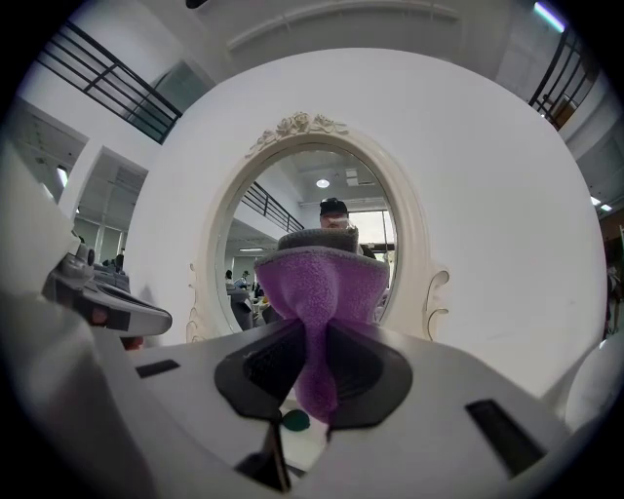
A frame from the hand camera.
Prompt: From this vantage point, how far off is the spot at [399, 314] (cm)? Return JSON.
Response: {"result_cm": 20.6}

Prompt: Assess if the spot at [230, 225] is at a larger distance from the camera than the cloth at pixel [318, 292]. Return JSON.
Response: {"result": true}

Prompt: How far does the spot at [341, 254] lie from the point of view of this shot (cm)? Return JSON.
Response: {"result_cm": 10.6}

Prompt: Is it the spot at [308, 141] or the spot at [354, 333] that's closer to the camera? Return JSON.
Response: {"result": "spot at [354, 333]"}

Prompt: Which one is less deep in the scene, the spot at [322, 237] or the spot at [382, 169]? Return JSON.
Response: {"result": "spot at [322, 237]"}

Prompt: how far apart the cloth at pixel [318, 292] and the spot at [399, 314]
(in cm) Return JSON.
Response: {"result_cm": 18.4}

